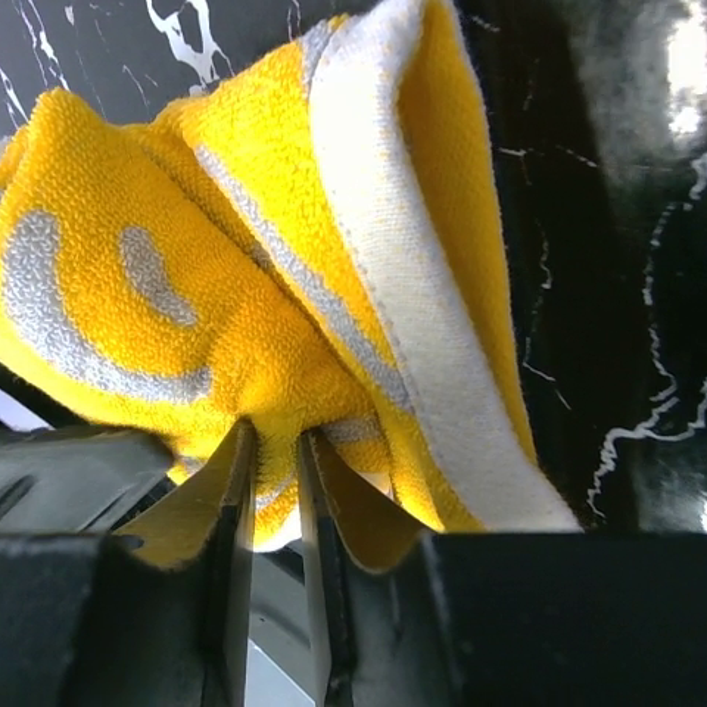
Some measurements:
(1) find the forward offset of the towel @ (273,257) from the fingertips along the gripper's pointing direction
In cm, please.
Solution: 0.7
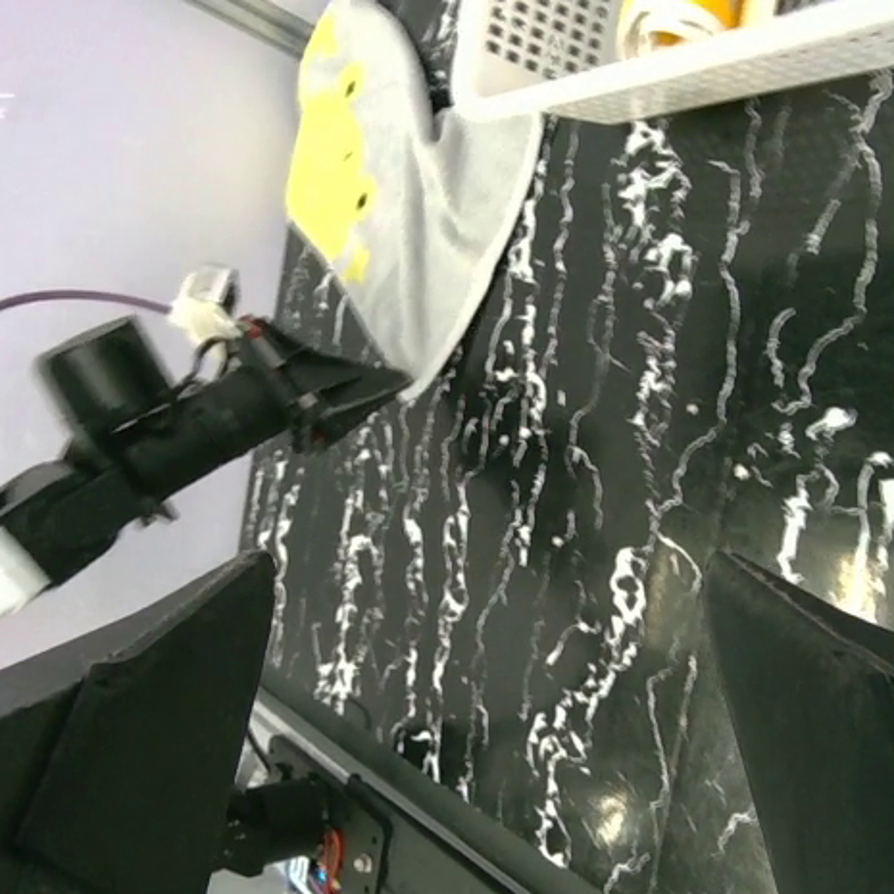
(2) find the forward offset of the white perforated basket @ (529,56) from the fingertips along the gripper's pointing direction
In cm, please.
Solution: 41.4
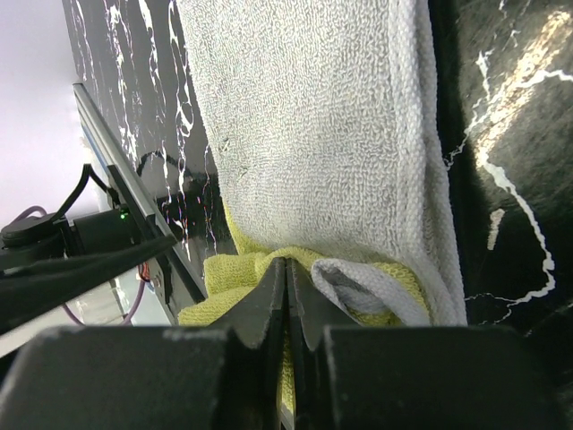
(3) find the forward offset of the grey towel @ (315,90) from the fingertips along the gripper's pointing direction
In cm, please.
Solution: 2.2
